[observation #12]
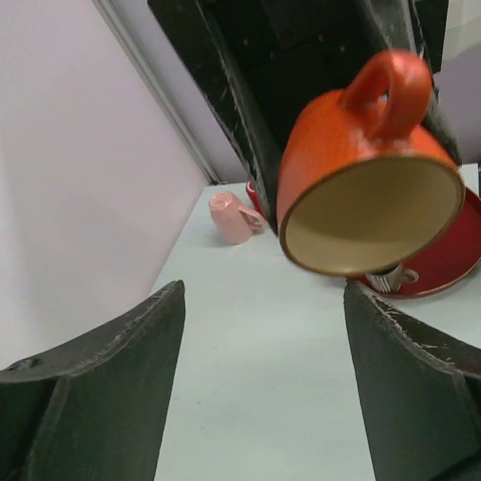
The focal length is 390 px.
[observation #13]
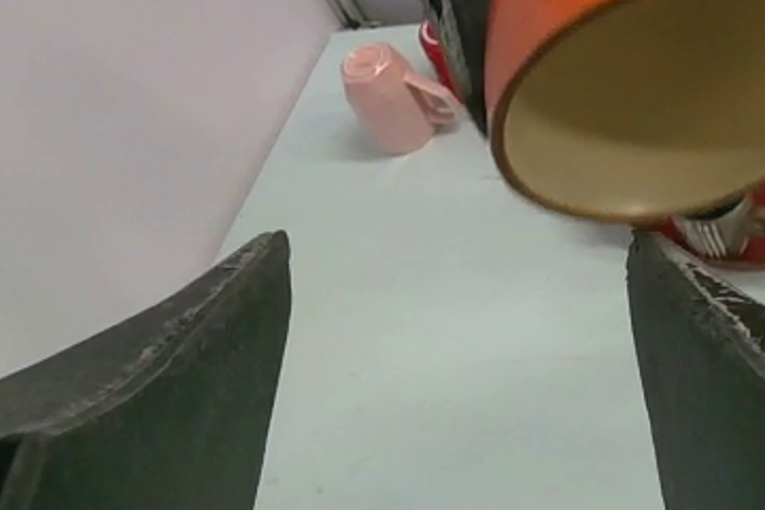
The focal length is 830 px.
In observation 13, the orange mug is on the right.
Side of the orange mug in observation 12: right.
